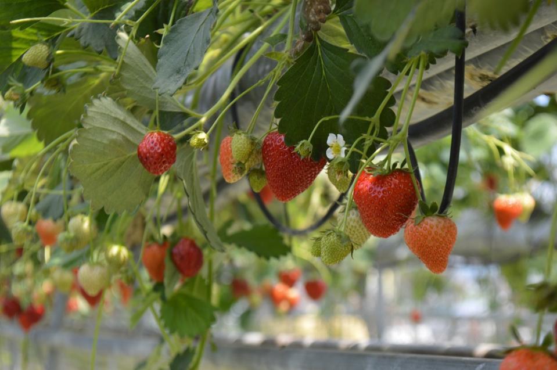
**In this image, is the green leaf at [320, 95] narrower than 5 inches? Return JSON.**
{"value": true}

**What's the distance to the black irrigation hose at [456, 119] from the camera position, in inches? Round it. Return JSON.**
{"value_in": 22}

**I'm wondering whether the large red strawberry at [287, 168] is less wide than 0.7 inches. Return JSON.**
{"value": false}

